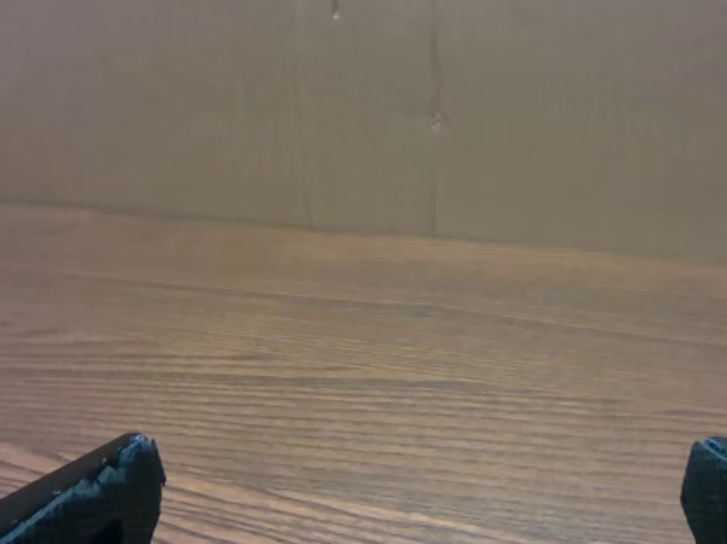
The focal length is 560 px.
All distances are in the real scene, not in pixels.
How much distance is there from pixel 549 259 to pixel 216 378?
0.352 meters

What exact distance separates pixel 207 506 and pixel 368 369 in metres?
0.147

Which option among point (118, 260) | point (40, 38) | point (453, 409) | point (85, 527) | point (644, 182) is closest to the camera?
point (85, 527)

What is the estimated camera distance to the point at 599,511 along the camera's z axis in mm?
297

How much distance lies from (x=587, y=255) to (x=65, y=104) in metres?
0.632

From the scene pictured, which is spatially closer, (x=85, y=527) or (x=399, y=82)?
(x=85, y=527)

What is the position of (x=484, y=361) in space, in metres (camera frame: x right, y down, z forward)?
(0.094, 0.068, 0.426)

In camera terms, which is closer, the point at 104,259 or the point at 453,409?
the point at 453,409

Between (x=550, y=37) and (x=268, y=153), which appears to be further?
(x=268, y=153)

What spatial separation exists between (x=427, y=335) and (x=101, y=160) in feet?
1.622

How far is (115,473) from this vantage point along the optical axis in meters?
0.086

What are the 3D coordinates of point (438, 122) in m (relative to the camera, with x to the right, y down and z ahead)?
(0.079, -0.156, 0.579)

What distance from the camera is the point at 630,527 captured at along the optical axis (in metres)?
0.287

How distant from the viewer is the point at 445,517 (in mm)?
304

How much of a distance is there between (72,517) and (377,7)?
556 mm

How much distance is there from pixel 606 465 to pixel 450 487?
96 mm

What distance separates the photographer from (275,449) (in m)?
0.359

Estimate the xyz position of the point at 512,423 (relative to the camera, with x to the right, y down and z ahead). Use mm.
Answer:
(99, 100, 364)

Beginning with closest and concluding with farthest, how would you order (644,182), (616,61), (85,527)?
(85,527) → (616,61) → (644,182)

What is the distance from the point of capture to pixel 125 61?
2.143ft

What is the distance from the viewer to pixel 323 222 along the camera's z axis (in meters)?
0.671

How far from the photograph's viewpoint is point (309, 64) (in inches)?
23.34

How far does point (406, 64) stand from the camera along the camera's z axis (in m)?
0.563
